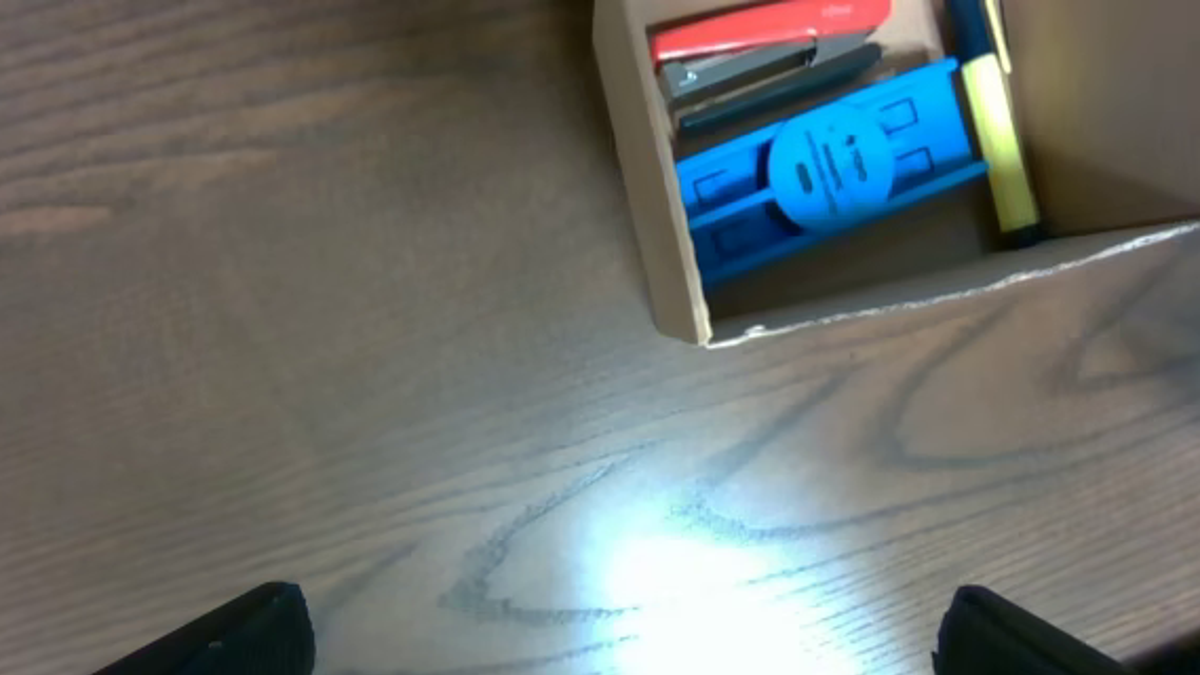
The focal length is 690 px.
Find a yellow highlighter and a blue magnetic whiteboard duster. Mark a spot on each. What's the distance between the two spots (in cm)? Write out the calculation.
Yellow highlighter: at (981, 64), depth ≈ 29.1 cm
Blue magnetic whiteboard duster: at (836, 167), depth ≈ 28.2 cm
Offset across the image ≈ 8.1 cm
Depth offset = 29.1 - 28.2 = 0.9 cm
Distance = √(offset across the image² + depth offset²) = √(8.1² + 0.9²) = 8.1 cm
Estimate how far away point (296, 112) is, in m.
0.291
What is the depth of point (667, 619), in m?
0.329
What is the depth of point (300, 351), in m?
0.302
